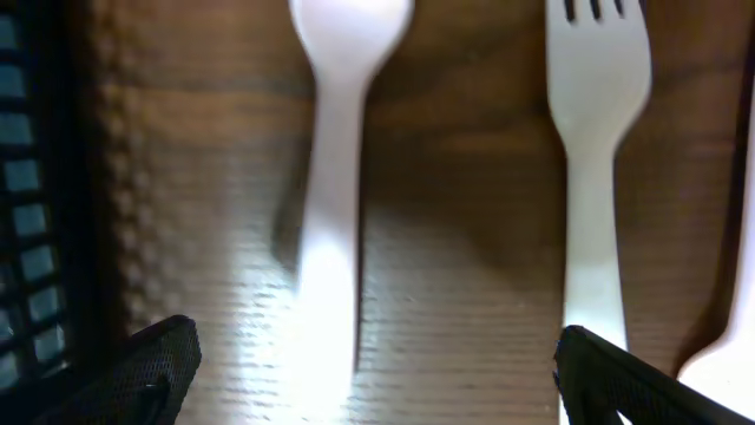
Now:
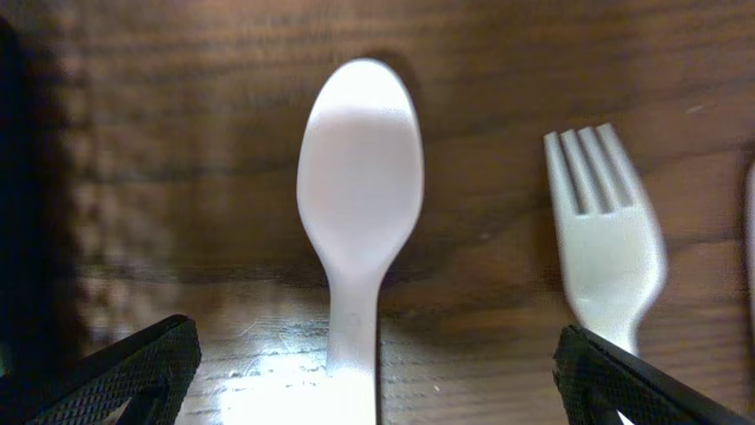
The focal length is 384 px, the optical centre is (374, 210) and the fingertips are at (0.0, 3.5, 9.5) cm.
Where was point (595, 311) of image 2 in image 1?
[578, 131]
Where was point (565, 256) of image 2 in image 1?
[551, 71]
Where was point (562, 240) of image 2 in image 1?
[548, 52]
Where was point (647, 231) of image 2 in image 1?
[637, 46]
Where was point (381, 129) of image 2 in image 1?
out of view
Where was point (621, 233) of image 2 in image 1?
[610, 44]
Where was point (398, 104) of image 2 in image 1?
out of view
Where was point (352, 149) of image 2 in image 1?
out of view
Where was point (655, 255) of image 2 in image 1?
[642, 72]
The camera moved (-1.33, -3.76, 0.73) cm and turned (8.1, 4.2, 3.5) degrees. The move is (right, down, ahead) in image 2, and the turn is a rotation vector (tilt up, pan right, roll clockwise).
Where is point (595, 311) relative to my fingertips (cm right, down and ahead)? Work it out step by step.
In image 1: (578, 131)
Lens distortion: small
Corrected for the turn = (578, 131) rotated by (-8.1, -4.2, -3.5) degrees = (536, 177)
Parallax in y = 177 - 311 = -134 px
Pixels from centre = 177 - 210 = -33 px
Depth = (focal length * move down - pixels from centre * move ahead) / parallax = (384 * (-3.76) - (-33) * 0.73) / (-134) = (-1443.84 - (-24.09)) / (-134) = -1419.75 / (-134) = 10.6 cm
Right of the camera = (x - centre x) * depth / focal length = (595 - 374) * 10.6 / 384 = 6.1 cm
Down from the camera = (y - centre y) * depth / focal length = (311 - 210) * 10.6 / 384 = 2.8 cm
Offset = (right, down, depth) - fingertips = (6.1, 2.8, 10.6) - (0.0, 3.5, 9.5) = (6.1, -0.7, 1.1) cm
Between the fingers? no
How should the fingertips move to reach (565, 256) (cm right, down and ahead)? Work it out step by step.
In image 1: (551, 71)
Lens distortion: small
Corrected for the turn = (551, 71) rotated by (-8.1, -4.2, -3.5) degrees = (505, 124)
Parallax in y = 124 - 256 = -132 px
Pixels from centre = 124 - 210 = -86 px
Depth = (focal length * move down - pixels from centre * move ahead) / parallax = (384 * (-3.76) - (-86) * 0.73) / (-132) = (-1443.84 - (-62.78)) / (-132) = -1381.06 / (-132) = 10.5 cm
Right of the camera = (x - centre x) * depth / focal length = (565 - 374) * 10.5 / 384 = 5.2 cm
Down from the camera = (y - centre y) * depth / focal length = (256 - 210) * 10.5 / 384 = 1.3 cm
Offset = (right, down, depth) - fingertips = (5.2, 1.3, 10.5) - (0.0, 3.5, 9.5) = (5.2, -2.2, 1.0) cm
Between the fingers? no
